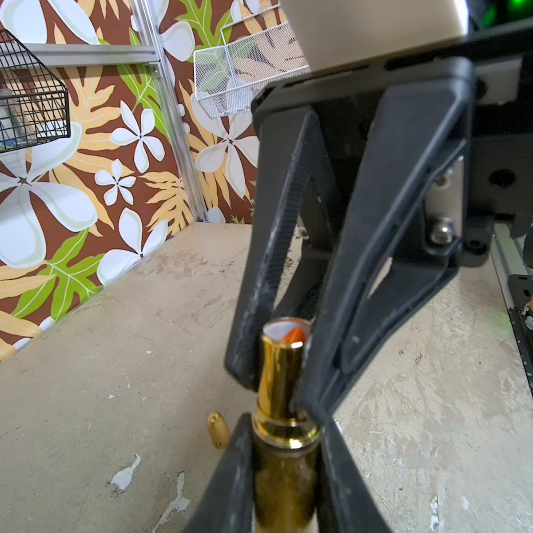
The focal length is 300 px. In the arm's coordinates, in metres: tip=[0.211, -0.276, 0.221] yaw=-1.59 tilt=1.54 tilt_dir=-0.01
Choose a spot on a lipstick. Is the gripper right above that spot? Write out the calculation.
Lipstick: pixel (282, 369)
Spot straight below the gripper: (288, 430)
Offset right in the picture ≈ 0.003 m
Offset up in the picture ≈ -0.009 m, after correcting for the viewing angle (in raw pixels, the point is above the landing spot)
Picture right, in the arm's axes = (cos(yaw), sin(yaw)) = (cos(-1.59), sin(-1.59)) = (-0.019, -1.000)
Picture up, in the arm's axes = (-sin(yaw), cos(yaw)) = (1.000, -0.019)
Move = offset right × picture right + offset up × picture up = 0.003 × (-0.019, -1.000) + (-0.009) × (1.000, -0.019) = (-0.009, -0.003) m
Goal = tip + move = (0.211, -0.276) + (-0.009, -0.003) = (0.202, -0.279) m
Distance to move = √((-0.009)² + (-0.003)²) = 0.009 m
Lined up (within 0.02 m)? 0.009 < 0.02, so yes
